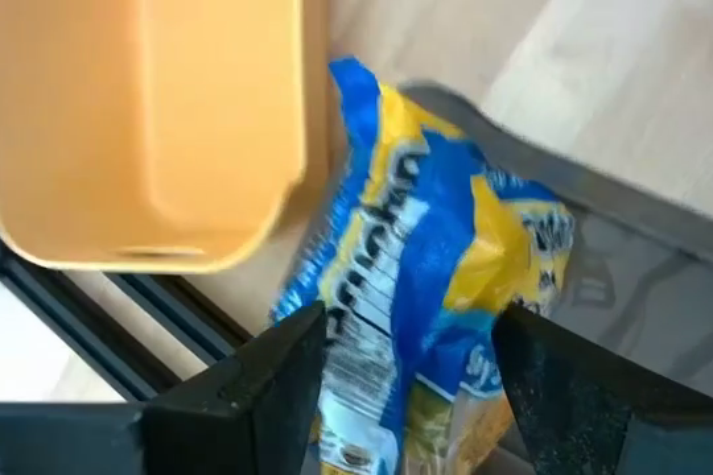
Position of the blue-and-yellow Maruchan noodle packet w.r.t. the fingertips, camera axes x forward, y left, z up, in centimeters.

(-1.2, -0.7, 1.9)

